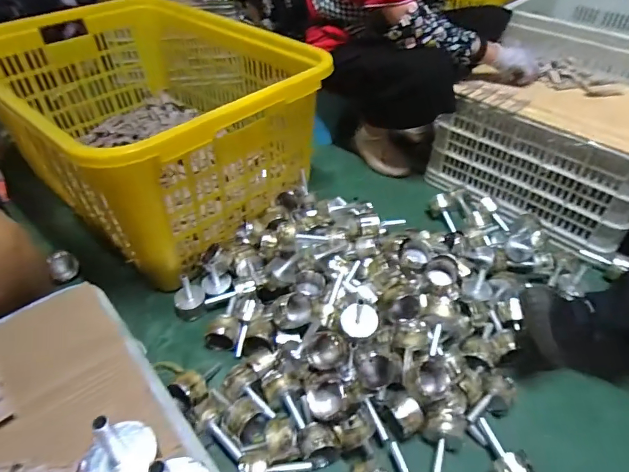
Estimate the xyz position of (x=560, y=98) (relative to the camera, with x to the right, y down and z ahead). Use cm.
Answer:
(60.8, -34.0, 101.2)

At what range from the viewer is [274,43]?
1.004 metres

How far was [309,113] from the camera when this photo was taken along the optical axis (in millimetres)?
1064

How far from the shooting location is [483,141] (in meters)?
1.070

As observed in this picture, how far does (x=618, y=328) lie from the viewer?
725mm

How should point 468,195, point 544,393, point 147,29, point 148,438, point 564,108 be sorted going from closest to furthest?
point 148,438, point 544,393, point 564,108, point 468,195, point 147,29

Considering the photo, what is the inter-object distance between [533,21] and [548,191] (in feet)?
1.712

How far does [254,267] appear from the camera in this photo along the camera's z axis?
934mm

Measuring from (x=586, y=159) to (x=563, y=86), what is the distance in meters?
0.257

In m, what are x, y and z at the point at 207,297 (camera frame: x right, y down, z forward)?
(-0.225, 0.129, 0.903)

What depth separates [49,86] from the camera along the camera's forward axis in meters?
1.194

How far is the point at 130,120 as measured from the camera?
1.380 meters

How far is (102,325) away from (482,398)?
0.613 meters

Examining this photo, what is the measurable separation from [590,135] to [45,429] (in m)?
1.085

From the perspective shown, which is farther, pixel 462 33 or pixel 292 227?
pixel 462 33

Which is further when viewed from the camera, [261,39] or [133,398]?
[261,39]

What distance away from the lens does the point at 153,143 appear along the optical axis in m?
0.697

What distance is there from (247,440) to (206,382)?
4.90 inches

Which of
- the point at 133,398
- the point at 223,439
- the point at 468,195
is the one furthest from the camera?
the point at 468,195

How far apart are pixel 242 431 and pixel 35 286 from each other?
0.380 m

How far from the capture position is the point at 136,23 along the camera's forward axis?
1.321 m

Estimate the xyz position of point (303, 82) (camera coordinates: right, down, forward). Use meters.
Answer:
(-0.023, -0.325, 0.872)

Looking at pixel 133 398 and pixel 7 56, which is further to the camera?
pixel 7 56
